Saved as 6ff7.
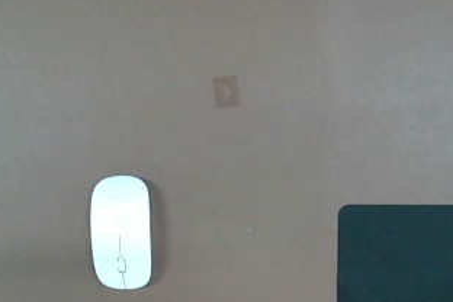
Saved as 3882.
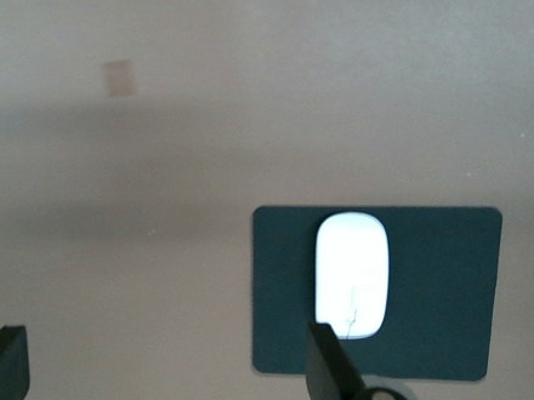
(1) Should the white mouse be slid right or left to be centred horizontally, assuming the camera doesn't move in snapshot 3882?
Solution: left
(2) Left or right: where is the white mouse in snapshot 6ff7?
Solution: left
